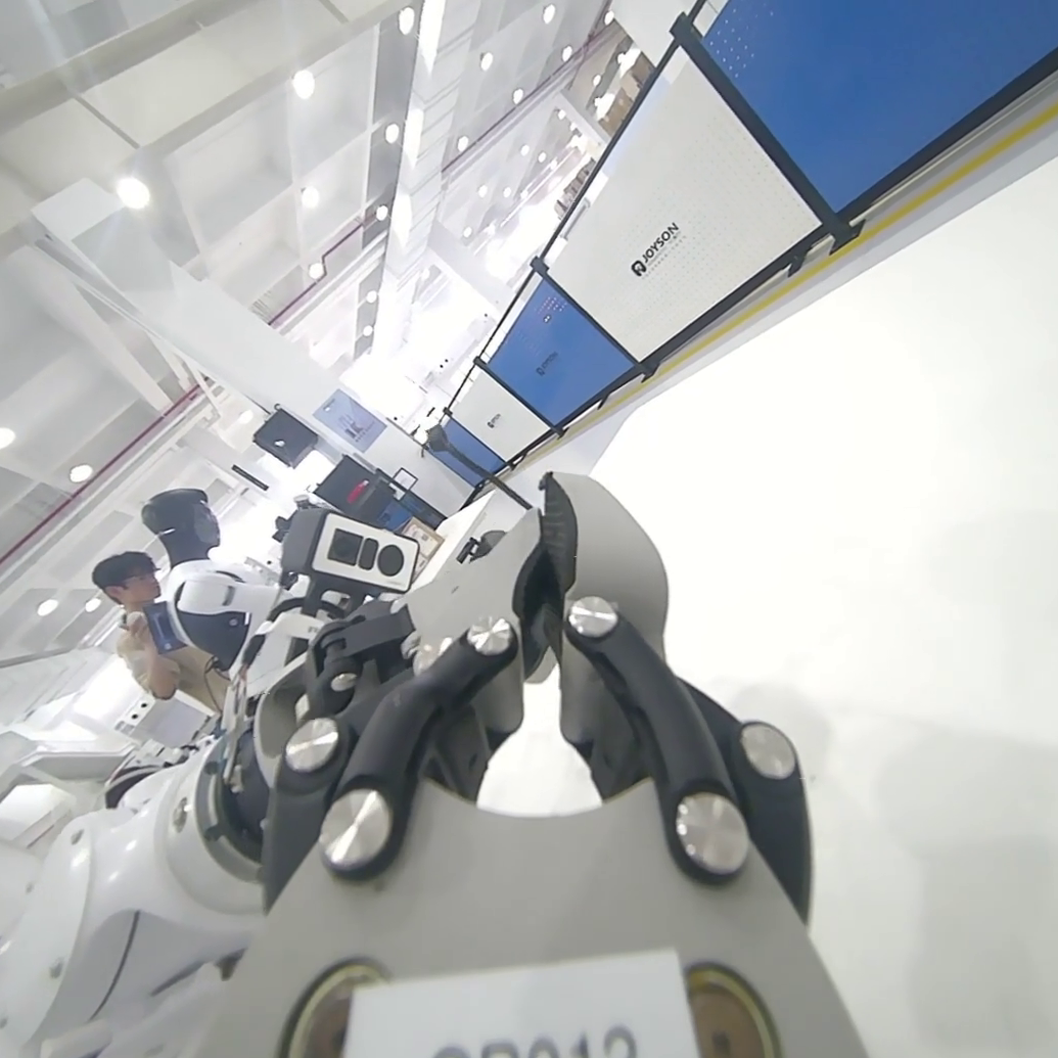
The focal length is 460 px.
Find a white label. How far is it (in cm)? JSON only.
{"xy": [613, 1017], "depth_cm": 4.5}
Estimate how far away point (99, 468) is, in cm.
412.0
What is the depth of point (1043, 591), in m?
0.17
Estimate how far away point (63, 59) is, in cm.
260.7
